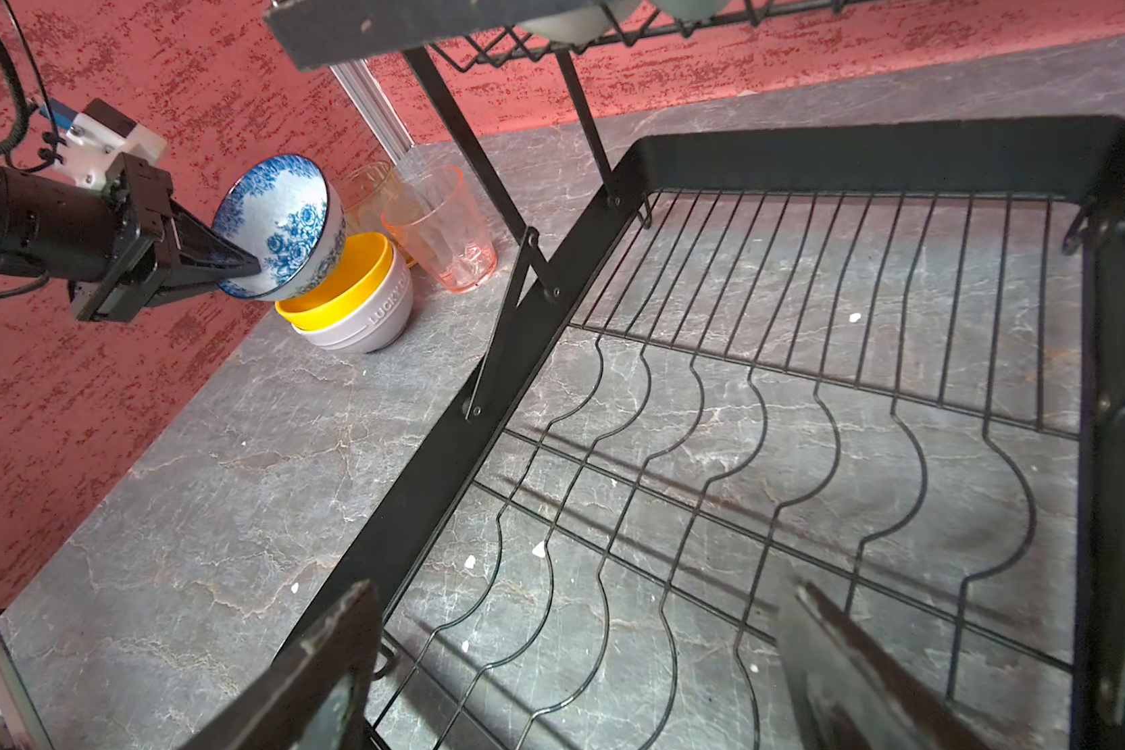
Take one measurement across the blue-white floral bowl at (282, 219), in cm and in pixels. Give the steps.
Real size ≈ 11.5 cm
Edge pixels: (271, 158), (287, 298)
Size in the image = √((287 - 271)² + (298 - 158)²) = 141 px
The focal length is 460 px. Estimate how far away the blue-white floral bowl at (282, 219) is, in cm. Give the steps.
Distance = focal length × real size / size in the image = 460 × 11.5 / 141 = 37.5 cm
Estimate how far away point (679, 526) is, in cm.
25.2
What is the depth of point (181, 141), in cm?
54.9
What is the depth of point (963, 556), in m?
0.203
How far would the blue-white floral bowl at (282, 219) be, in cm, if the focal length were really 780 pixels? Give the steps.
Distance = focal length × real size / size in the image = 780 × 11.5 / 141 = 63.6 cm
